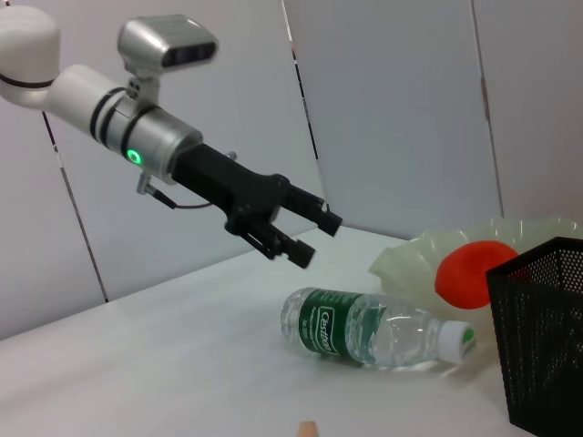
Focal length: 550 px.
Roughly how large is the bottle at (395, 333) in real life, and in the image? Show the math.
Actual size: about 18.0 cm
Opposite edges: (281, 316), (473, 346)
Size in the image = sqrt((473 - 281)^2 + (346 - 316)^2) = 194 px
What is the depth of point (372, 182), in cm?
85.5
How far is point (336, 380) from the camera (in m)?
0.48
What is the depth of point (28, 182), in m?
0.79
